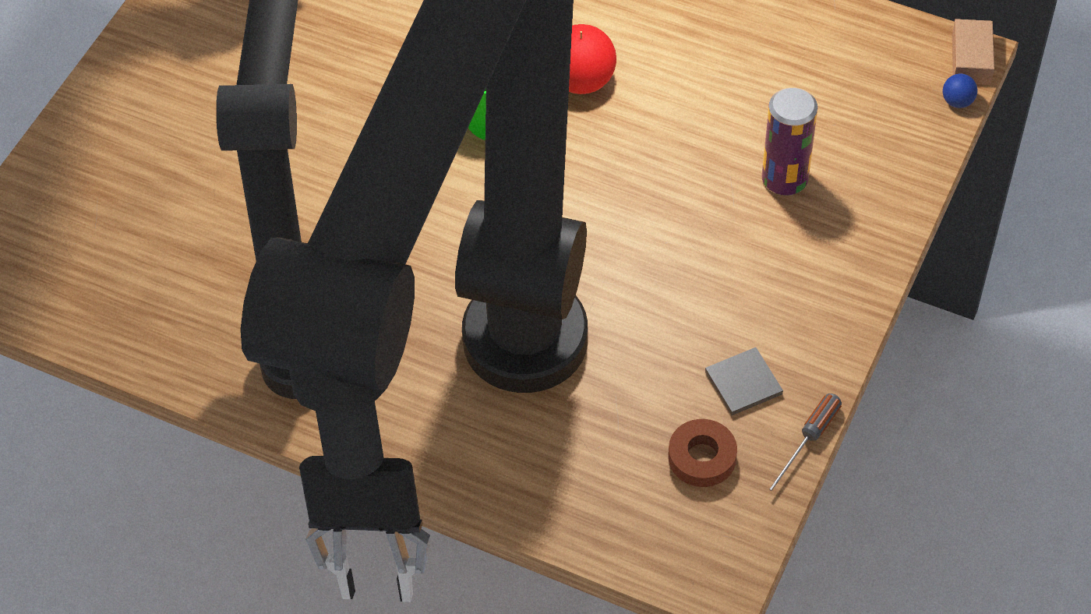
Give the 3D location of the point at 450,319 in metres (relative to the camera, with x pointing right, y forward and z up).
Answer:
(-0.103, 2.395, -0.013)

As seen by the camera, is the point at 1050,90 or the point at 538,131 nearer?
the point at 538,131

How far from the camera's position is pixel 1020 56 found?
112.27 inches

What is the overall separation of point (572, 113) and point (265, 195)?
546mm

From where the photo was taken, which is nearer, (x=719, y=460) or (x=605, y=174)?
(x=719, y=460)

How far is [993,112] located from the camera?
2.96m

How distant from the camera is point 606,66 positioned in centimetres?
252.4

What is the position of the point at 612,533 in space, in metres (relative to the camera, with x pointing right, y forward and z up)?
(0.068, 2.243, -0.232)

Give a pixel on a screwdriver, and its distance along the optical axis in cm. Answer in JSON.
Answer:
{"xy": [816, 425], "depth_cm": 228.7}

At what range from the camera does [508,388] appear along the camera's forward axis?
2332 millimetres

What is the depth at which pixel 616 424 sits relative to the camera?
231.5cm

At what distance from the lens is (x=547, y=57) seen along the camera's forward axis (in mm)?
2017

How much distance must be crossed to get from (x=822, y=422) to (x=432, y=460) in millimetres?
409

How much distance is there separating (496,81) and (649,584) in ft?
1.76

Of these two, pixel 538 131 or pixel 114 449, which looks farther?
pixel 114 449

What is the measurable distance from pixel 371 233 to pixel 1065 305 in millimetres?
1860

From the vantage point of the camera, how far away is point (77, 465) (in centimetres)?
322.9

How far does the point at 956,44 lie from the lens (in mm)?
2562
